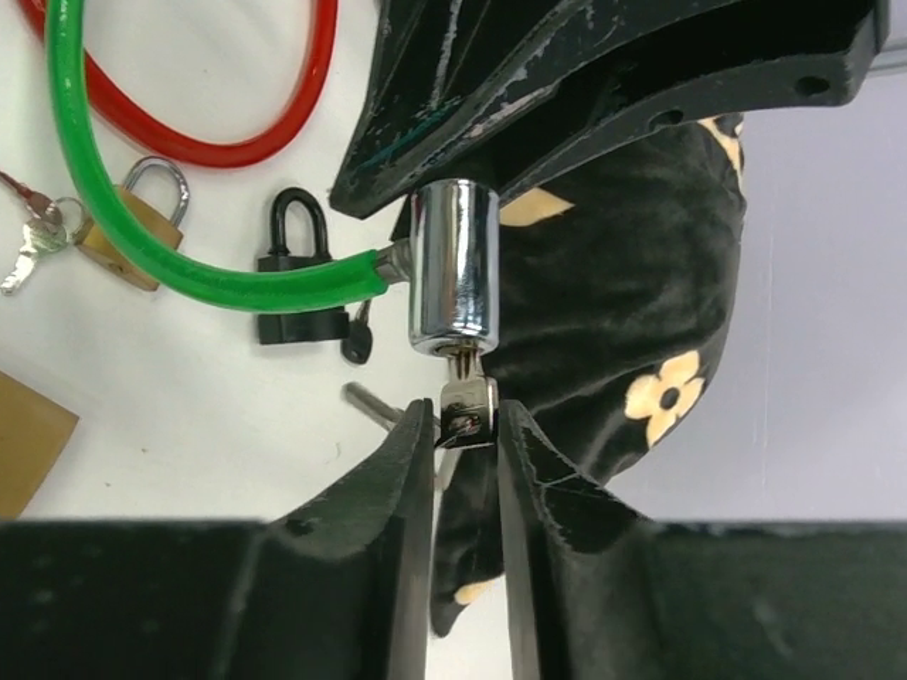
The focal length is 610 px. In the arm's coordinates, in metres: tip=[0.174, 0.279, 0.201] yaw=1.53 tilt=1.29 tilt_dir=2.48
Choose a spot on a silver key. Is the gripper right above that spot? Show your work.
Silver key: pixel (465, 403)
Where the gripper would land: (29, 388)
Error right in the image ≈ -0.008 m, after correcting for the viewing angle (in raw pixels, the point is right of the landing spot)
Error up in the image ≈ 0.003 m
Image right, in the arm's axes = (cos(yaw), sin(yaw)) = (cos(1.53), sin(1.53)) = (0.041, 0.999)
Image up, in the arm's axes = (-sin(yaw), cos(yaw)) = (-0.999, 0.041)
Move = error right · image right + error up · image up = -0.008 · (0.041, 0.999) + 0.003 · (-0.999, 0.041) = (-0.003, -0.008) m
New position = tip + move = (0.174, 0.279) + (-0.003, -0.008) = (0.171, 0.271) m
Distance to move = √((-0.003)² + (-0.008)²) = 0.009 m
Lined up (within 0.02 m)? 0.009 < 0.02, so yes
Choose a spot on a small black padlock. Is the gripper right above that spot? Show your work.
Small black padlock: pixel (302, 329)
Where the gripper would land: (29, 388)
Error right in the image ≈ 0.121 m
Error up in the image ≈ 0.026 m
Image right, in the arm's axes = (cos(yaw), sin(yaw)) = (cos(1.53), sin(1.53)) = (0.041, 0.999)
Image up, in the arm's axes = (-sin(yaw), cos(yaw)) = (-0.999, 0.041)
Move = error right · image right + error up · image up = 0.121 · (0.041, 0.999) + 0.026 · (-0.999, 0.041) = (-0.021, 0.122) m
New position = tip + move = (0.174, 0.279) + (-0.021, 0.122) = (0.153, 0.401) m
Distance to move = √((-0.021)² + 0.122²) = 0.124 m
Lined up (within 0.02 m)? 0.124 ≥ 0.02, so no
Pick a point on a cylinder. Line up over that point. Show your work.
Cylinder: pixel (454, 271)
Where the gripper would land: (29, 388)
Error right in the image ≈ -0.010 m, after correcting for the viewing angle (in raw pixels, the point is right of the landing spot)
Error up in the image ≈ 0.033 m
Image right, in the arm's axes = (cos(yaw), sin(yaw)) = (cos(1.53), sin(1.53)) = (0.041, 0.999)
Image up, in the arm's axes = (-sin(yaw), cos(yaw)) = (-0.999, 0.041)
Move = error right · image right + error up · image up = -0.010 · (0.041, 0.999) + 0.033 · (-0.999, 0.041) = (-0.033, -0.009) m
New position = tip + move = (0.174, 0.279) + (-0.033, -0.009) = (0.141, 0.270) m
Distance to move = √((-0.033)² + (-0.009)²) = 0.034 m
Lined up before the move (within 0.02 m)? 0.034 ≥ 0.02, so no
